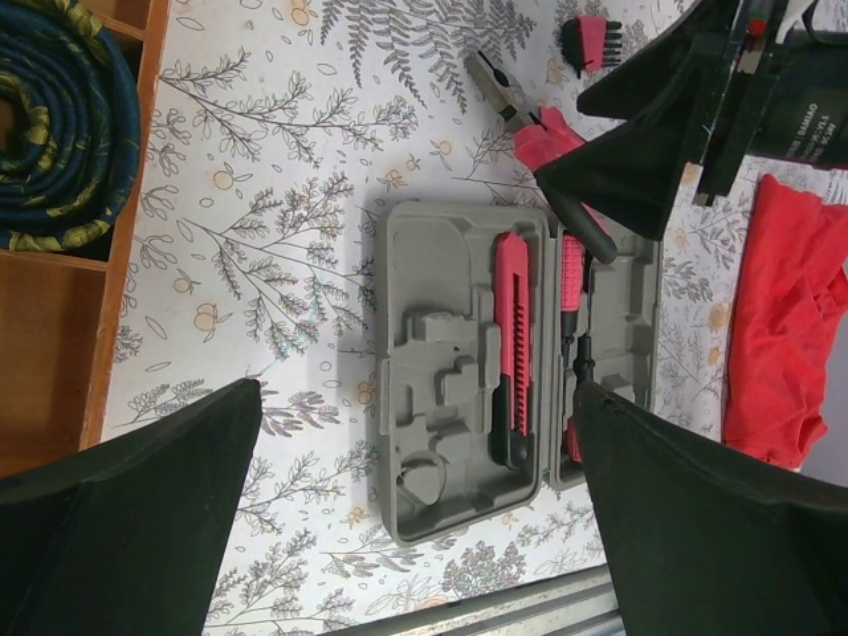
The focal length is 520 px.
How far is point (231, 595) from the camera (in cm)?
27.6
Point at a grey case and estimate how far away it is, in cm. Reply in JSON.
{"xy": [443, 484], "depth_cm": 33.1}
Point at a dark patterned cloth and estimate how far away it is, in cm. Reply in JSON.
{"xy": [69, 166], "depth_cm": 18.3}
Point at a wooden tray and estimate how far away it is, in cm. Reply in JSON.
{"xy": [60, 301], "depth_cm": 21.5}
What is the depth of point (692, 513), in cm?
8.3
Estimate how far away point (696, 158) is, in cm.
23.4
